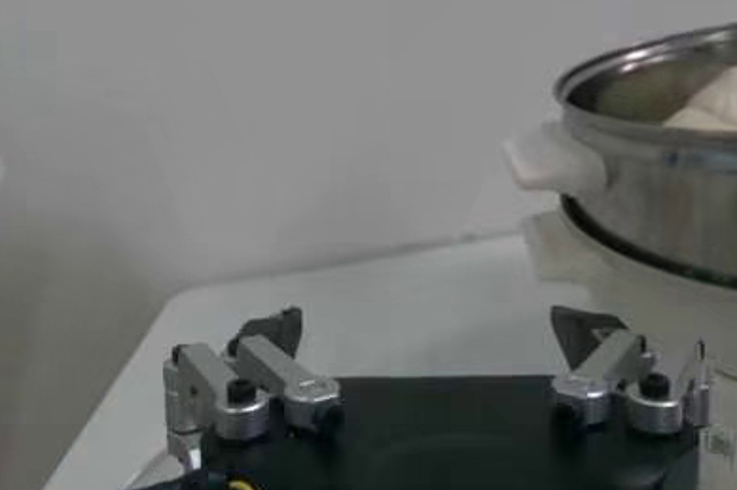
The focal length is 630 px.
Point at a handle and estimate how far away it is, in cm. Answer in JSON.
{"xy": [556, 163], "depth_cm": 33.4}
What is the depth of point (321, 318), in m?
0.603
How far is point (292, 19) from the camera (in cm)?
64.3
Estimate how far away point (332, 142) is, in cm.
68.3
